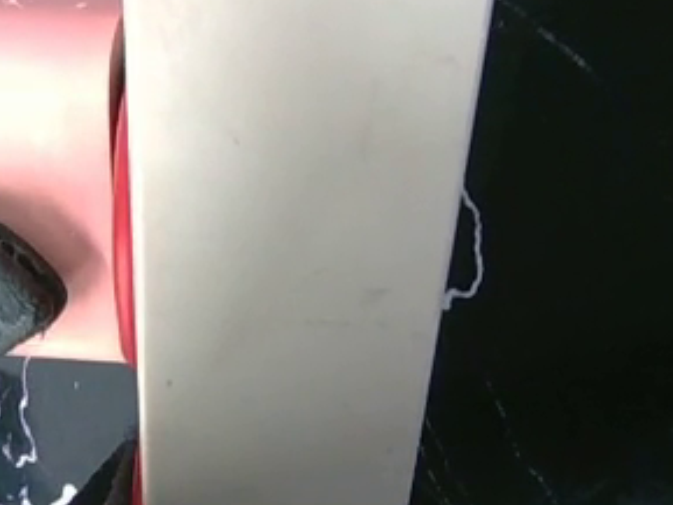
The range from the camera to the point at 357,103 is 7.5 centimetres.
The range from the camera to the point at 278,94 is 7.5 centimetres.
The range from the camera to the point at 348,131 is 7.6 centimetres.
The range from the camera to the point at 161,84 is 7.4 centimetres.
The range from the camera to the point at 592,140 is 12.6 centimetres.
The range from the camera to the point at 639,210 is 12.4 centimetres.
